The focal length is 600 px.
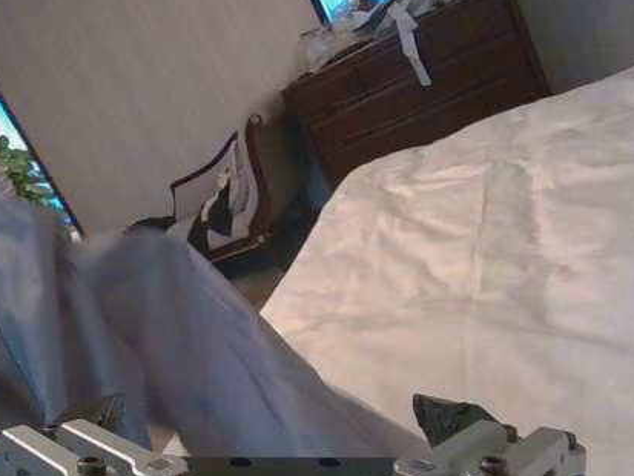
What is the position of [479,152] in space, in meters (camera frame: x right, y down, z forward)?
(0.356, -0.187, 1.394)

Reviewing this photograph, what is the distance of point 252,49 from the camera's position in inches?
144.77

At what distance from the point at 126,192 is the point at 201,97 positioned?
3.189ft

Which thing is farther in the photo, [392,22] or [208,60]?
[208,60]

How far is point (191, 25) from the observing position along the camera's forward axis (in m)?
3.708

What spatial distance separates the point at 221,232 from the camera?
3366 mm

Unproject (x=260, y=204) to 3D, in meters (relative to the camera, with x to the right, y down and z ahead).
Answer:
(-0.309, -0.175, 3.241)

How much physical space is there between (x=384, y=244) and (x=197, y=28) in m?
3.026

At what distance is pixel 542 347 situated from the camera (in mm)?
635

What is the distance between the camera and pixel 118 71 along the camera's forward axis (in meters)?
3.955

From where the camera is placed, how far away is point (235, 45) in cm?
369.7

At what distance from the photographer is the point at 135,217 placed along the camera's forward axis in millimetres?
4322

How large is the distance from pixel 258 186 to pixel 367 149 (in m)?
0.602

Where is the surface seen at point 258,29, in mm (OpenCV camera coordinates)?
(-353, -1238, 3623)

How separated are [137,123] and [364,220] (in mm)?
3149

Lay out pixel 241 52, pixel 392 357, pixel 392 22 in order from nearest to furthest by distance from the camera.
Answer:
pixel 392 357 < pixel 392 22 < pixel 241 52

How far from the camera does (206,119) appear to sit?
393.6 cm

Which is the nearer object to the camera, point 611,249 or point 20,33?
point 611,249

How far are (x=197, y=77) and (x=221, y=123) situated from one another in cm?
32.8

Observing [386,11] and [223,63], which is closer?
[386,11]

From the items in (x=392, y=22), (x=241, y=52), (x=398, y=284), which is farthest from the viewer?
(x=241, y=52)

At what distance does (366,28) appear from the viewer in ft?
10.102

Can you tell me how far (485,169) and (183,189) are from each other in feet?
10.199
